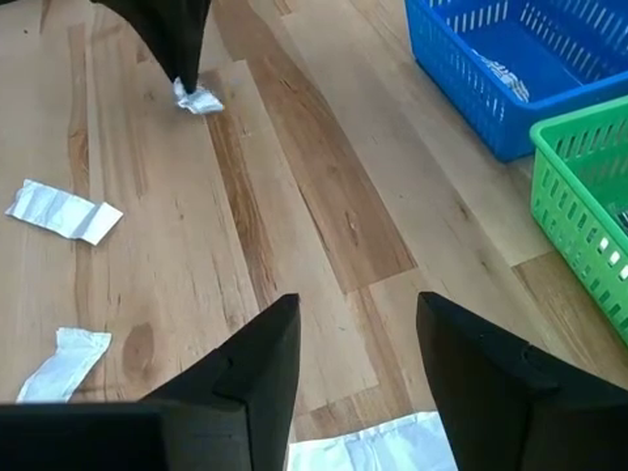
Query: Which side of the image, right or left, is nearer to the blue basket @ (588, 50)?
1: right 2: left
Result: 1
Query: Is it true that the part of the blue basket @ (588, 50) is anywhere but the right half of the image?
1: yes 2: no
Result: 2
